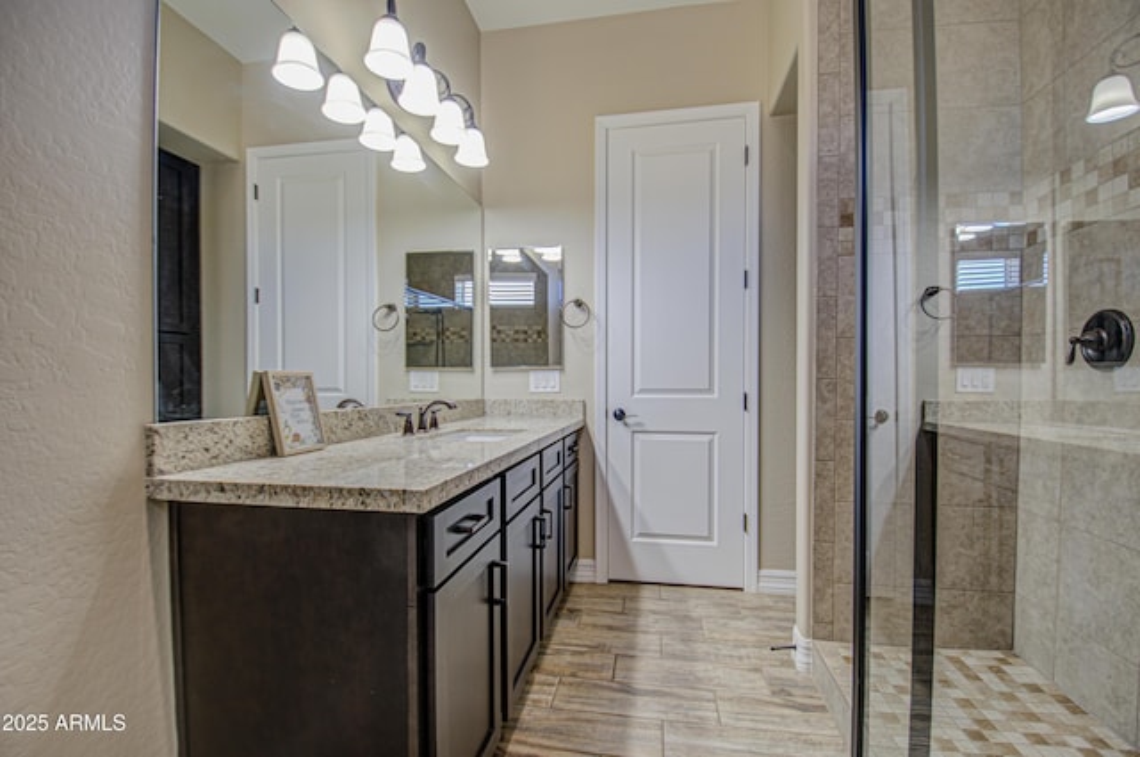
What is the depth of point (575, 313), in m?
2.689
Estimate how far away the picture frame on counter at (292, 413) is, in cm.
139.0
